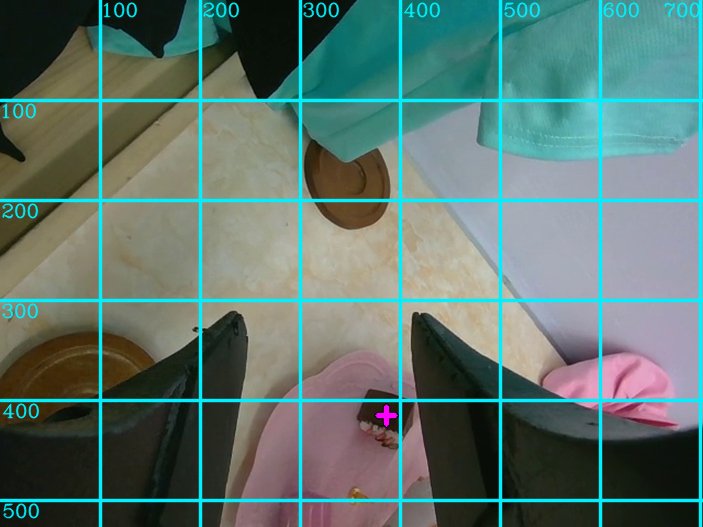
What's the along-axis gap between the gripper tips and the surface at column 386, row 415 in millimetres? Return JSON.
{"value_mm": 93}

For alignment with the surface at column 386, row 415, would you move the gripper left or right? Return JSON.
{"value": "right"}

